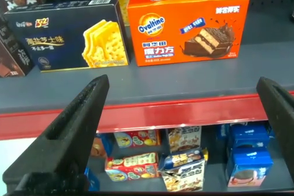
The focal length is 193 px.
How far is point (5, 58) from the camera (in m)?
0.316
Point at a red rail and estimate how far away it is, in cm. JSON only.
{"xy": [173, 112], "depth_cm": 28.0}
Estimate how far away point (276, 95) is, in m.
0.105
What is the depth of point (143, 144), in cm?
69.0
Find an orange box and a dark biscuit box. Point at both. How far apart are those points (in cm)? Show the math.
Orange box: at (189, 28), depth ≈ 29.4 cm
Dark biscuit box: at (68, 35), depth ≈ 29.4 cm
Offset in the image plane ≈ 18.6 cm
Depth offset = 29.4 − 29.4 = 0.0 cm
Distance = √(offset in the image plane² + depth offset²) = √(18.6² + 0.0²) = 18.6 cm
